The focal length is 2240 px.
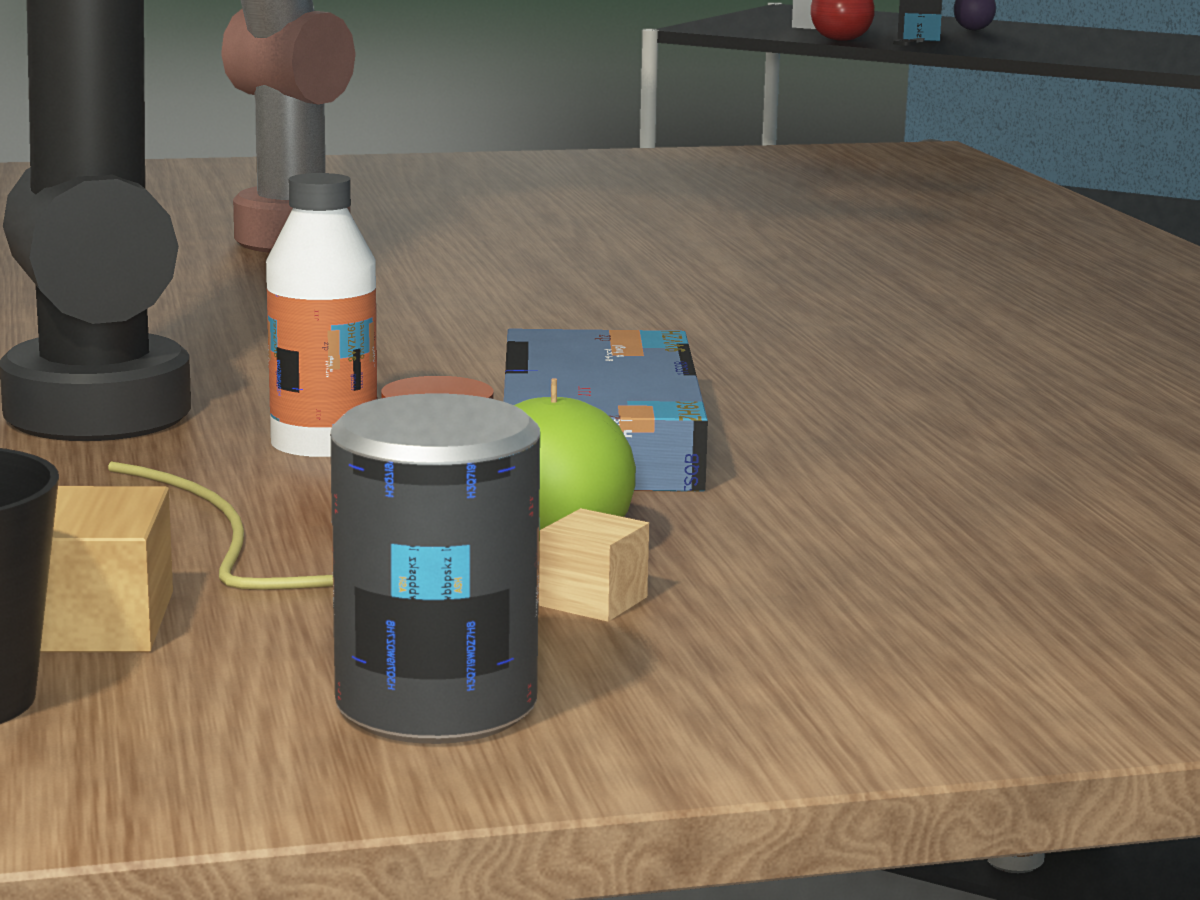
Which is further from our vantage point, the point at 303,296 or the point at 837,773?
the point at 303,296

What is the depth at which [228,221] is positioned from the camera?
1645mm

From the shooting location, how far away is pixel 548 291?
1.453 metres

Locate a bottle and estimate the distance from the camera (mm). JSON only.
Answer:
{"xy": [319, 316], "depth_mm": 1086}

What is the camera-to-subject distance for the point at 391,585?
0.772 metres

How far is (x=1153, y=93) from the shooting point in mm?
4760

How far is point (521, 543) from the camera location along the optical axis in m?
0.783

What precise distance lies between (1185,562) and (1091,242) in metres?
0.686

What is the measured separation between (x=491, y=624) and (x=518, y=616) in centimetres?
1.3

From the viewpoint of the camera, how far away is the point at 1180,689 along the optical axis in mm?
851

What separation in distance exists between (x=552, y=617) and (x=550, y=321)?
19.34 inches

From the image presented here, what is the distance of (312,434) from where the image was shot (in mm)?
1104

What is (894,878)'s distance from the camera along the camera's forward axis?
2335mm

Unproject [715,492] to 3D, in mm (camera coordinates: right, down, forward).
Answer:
(55, 20, 1066)

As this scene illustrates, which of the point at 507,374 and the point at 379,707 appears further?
the point at 507,374

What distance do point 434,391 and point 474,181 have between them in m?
0.724

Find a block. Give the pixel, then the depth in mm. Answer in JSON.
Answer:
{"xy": [593, 564], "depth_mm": 902}

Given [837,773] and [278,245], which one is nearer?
[837,773]

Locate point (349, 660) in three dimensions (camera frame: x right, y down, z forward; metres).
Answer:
(-0.089, 0.075, 0.793)
